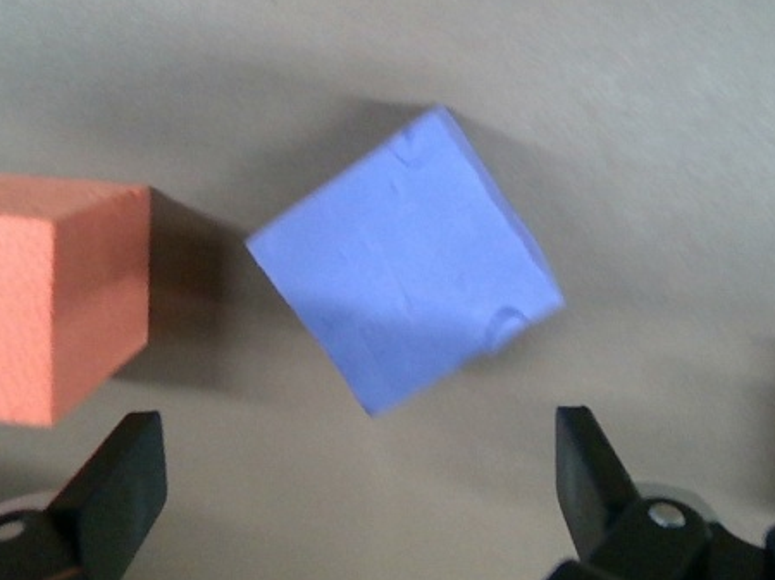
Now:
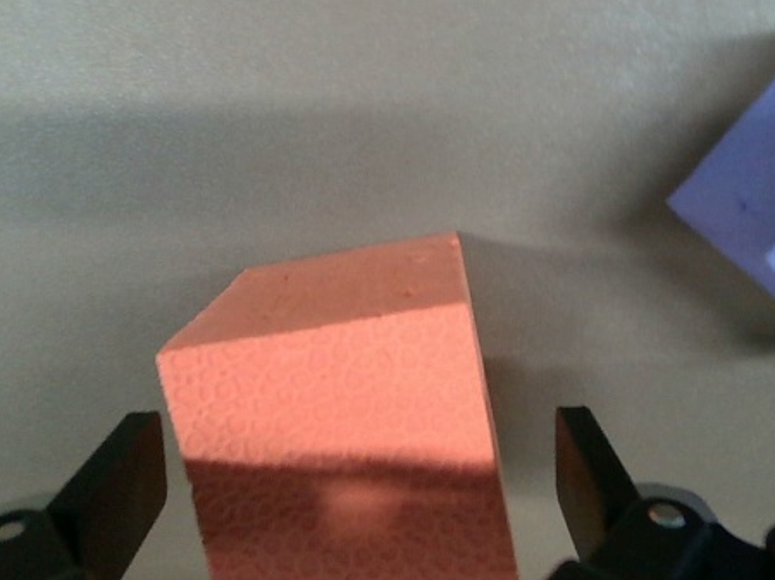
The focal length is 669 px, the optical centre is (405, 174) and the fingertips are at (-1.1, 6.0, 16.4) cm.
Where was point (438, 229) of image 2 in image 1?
[136, 181]
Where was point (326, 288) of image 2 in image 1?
[10, 194]
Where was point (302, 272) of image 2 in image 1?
[18, 183]
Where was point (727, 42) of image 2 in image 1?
[358, 101]
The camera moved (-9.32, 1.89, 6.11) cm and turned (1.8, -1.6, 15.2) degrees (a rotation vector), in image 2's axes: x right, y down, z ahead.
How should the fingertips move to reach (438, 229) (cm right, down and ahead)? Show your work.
Same point in image 1: (136, 181)
Lens distortion: small
With the camera's turn undone = (136, 181) rotated by (-1.8, 1.6, -15.2) degrees = (170, 269)
Shift in x = 170 - 438 = -268 px
Pixels from centre = 170 - 405 = -235 px
Depth = (focal length * move right - pixels from centre * move ahead) / shift = (669 * (-9.32) - (-235) * 6.11) / (-268) = (-6235.08 - (-1435.85)) / (-268) = -4799.23 / (-268) = 17.9 cm
Right of the camera = (x - centre x) * depth / focal length = (438 - 405) * 17.9 / 669 = 0.9 cm
Down from the camera = (y - centre y) * depth / focal length = (229 - 174) * 17.9 / 669 = 1.5 cm
From the fingertips = (right, down, depth) - fingertips = (0.9, 1.5, 17.9) - (-1.1, 6.0, 16.4) = (2.0, -4.5, 1.5) cm
Would the fingertips close on that exact spot? no
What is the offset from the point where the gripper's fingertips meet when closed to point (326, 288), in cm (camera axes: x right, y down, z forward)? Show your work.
Same point in image 1: (10, 194)
Lens distortion: small
With the camera's turn undone = (10, 194) rotated by (-1.8, 1.6, -15.2) degrees = (55, 314)
Shift in x = 55 - 326 = -271 px
Pixels from centre = 55 - 405 = -350 px
Depth = (focal length * move right - pixels from centre * move ahead) / shift = (669 * (-9.32) - (-350) * 6.11) / (-271) = (-6235.08 - (-2138.5)) / (-271) = -4096.58 / (-271) = 15.1 cm
Right of the camera = (x - centre x) * depth / focal length = (326 - 405) * 15.1 / 669 = -1.8 cm
Down from the camera = (y - centre y) * depth / focal length = (288 - 174) * 15.1 / 669 = 2.6 cm
From the fingertips = (right, down, depth) - fingertips = (-1.8, 2.6, 15.1) - (-1.1, 6.0, 16.4) = (-0.7, -3.4, -1.3) cm
Would the fingertips close on that exact spot? no
